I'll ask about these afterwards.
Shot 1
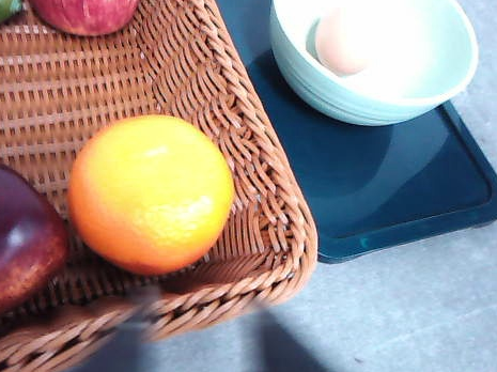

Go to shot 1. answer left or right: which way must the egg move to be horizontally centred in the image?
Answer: Left.
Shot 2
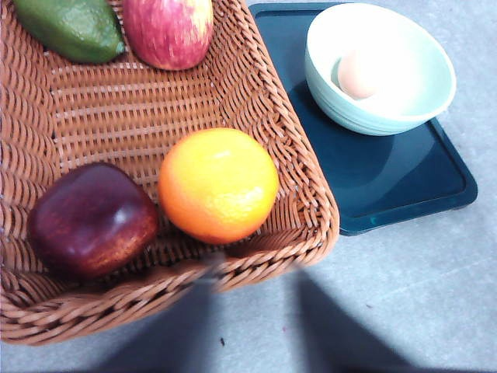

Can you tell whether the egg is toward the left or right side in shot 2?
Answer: Right.
